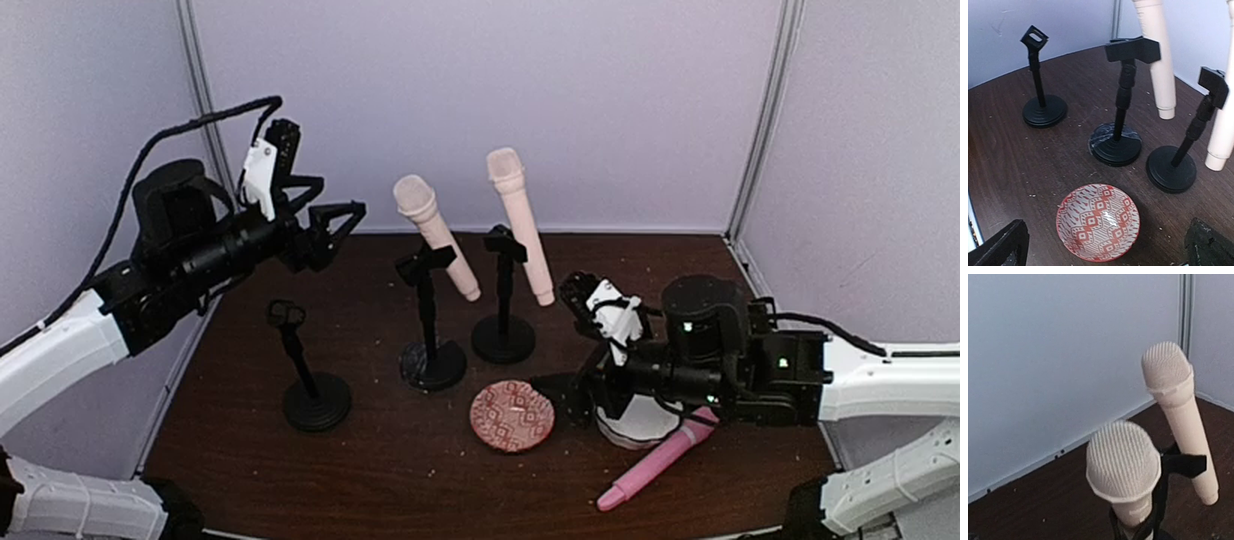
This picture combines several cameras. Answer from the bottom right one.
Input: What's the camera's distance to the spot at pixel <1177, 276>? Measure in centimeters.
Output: Close to 82.9 cm.
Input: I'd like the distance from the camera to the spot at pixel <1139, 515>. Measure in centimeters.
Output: The depth is 23.6 cm.
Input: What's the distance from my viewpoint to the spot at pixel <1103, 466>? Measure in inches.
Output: Approximately 6.9 in.
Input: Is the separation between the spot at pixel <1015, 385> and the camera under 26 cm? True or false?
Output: false
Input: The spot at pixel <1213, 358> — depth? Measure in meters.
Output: Around 0.902 m.
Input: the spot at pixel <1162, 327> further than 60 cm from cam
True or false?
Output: true
